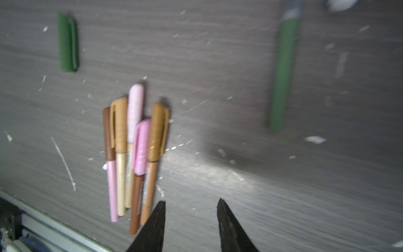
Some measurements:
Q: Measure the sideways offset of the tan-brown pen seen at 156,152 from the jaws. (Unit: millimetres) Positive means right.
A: -37
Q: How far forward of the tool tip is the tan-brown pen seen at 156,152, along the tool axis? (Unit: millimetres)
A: 61
